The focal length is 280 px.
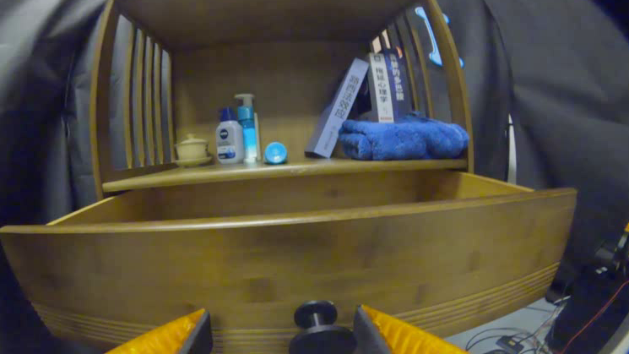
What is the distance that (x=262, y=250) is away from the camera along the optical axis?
0.142m

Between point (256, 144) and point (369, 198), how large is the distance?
0.301m

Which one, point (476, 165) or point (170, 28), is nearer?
point (170, 28)

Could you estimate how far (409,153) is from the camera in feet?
1.168

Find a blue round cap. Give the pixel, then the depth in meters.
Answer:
[274, 152], 0.381 meters

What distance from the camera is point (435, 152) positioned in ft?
1.185

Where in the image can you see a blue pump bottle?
[247,127]

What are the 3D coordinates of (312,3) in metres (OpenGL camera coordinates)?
(0.010, 0.407, -0.456)

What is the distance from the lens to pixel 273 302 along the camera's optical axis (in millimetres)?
144

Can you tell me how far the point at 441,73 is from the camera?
2.716 feet

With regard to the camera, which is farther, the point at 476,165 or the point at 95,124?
the point at 476,165

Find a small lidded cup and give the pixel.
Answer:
(193,149)

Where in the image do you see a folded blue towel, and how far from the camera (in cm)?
(404, 140), 35.2 cm

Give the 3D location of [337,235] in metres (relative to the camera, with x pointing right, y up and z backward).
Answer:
(0.013, -0.036, -0.147)

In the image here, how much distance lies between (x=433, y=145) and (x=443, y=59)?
19.0 centimetres

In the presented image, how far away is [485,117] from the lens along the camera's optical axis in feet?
2.925

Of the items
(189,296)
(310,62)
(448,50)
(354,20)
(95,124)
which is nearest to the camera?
(189,296)

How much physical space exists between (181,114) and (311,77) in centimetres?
34.8

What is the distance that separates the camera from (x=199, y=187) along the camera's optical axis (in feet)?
1.312

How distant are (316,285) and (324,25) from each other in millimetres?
653

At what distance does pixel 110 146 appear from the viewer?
1.044 feet
